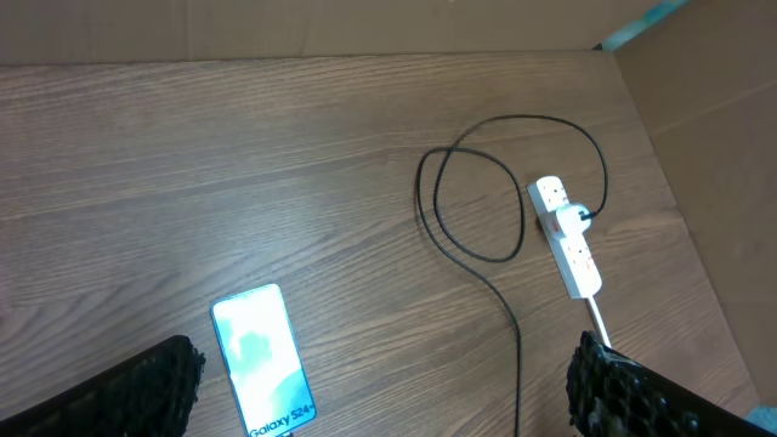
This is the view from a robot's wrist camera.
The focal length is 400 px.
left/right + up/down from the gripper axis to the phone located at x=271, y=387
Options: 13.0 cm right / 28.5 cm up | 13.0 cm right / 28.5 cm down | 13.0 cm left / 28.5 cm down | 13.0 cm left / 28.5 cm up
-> 13.0 cm left / 28.5 cm down
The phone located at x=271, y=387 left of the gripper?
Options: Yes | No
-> Yes
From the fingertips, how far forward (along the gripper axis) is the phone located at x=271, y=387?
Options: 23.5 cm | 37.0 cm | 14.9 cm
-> 23.5 cm
